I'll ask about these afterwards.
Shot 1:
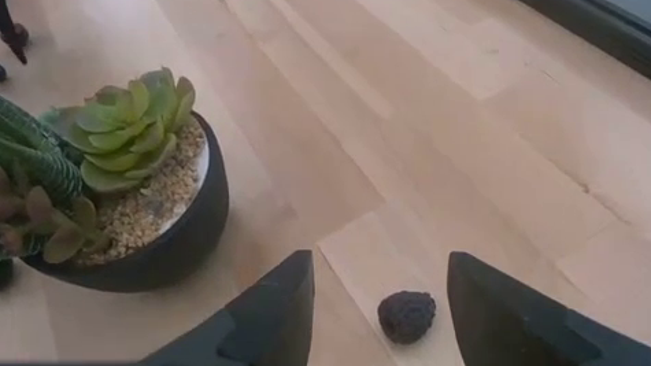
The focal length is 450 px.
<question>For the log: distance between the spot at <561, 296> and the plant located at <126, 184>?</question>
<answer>207 mm</answer>
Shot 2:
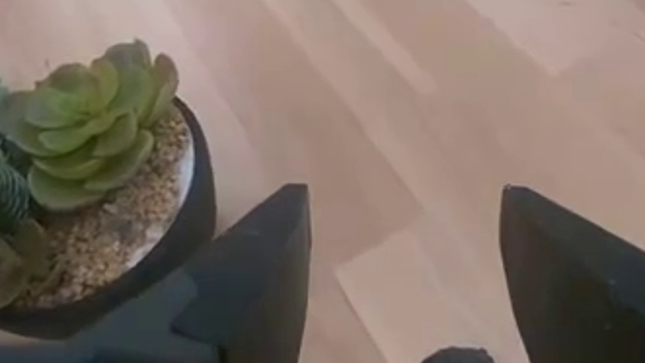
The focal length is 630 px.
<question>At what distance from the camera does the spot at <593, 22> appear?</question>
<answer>Close to 317 mm.</answer>
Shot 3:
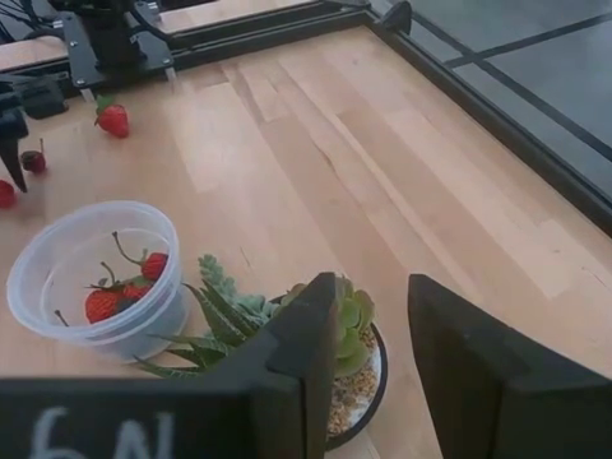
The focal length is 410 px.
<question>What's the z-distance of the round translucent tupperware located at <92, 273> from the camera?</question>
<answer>The camera is 333 mm from the round translucent tupperware located at <92, 273>.</answer>
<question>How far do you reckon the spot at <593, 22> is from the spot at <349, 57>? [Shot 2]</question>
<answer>I get 130 mm.</answer>
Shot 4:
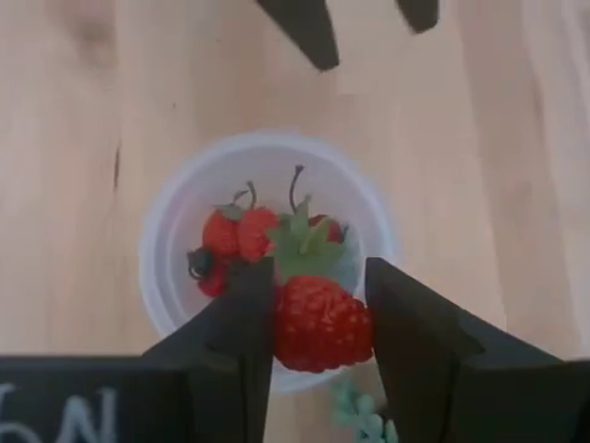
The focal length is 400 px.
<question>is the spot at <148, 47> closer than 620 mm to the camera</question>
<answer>yes</answer>
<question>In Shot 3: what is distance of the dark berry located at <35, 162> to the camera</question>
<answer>Close to 463 mm.</answer>
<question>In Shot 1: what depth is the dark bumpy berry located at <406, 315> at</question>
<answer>It's roughly 197 mm from the lens.</answer>
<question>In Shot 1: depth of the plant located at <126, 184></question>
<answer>Looks like 193 mm.</answer>
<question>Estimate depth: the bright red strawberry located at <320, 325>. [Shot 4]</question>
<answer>Approximately 92 mm.</answer>
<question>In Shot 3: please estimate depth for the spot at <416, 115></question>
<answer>That's 502 mm.</answer>
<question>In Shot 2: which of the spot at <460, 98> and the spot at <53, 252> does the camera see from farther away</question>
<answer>The spot at <460, 98> is deeper.</answer>
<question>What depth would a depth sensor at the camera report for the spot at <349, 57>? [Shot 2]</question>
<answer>It's about 326 mm away.</answer>
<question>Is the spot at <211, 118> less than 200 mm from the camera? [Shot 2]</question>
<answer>no</answer>
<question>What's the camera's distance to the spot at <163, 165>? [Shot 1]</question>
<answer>About 201 mm.</answer>
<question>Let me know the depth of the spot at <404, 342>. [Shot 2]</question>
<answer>Close to 239 mm.</answer>
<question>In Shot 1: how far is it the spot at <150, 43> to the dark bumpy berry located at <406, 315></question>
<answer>Close to 314 mm.</answer>
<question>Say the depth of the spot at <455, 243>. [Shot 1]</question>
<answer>Its depth is about 231 mm.</answer>
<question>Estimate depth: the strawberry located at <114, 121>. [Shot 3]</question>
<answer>The camera is 489 mm from the strawberry located at <114, 121>.</answer>
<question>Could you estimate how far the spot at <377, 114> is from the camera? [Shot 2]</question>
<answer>Around 303 mm.</answer>
